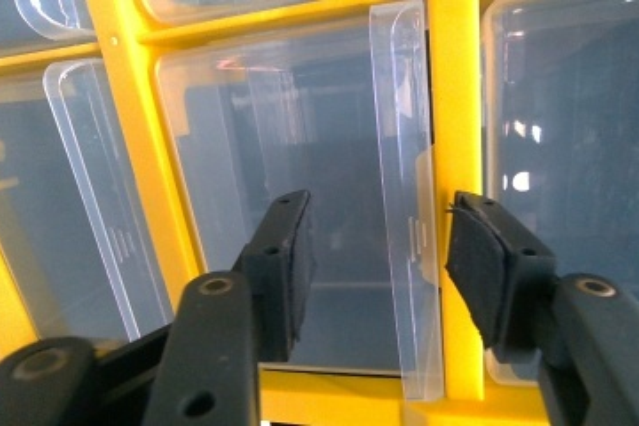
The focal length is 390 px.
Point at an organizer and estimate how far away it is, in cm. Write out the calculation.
Pixel: (54, 181)
Endpoints: (24, 74), (100, 344)
Apparent span = √((100 - 24)² + (344 - 74)²) = 280 px
Real span ≈ 10.8 cm
Distance from the camera = focal length · real span / apparent span = 390 · 10.8 / 280 = 15.0 cm
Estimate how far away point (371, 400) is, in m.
0.127
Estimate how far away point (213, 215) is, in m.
0.128
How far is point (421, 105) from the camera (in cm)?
9.9
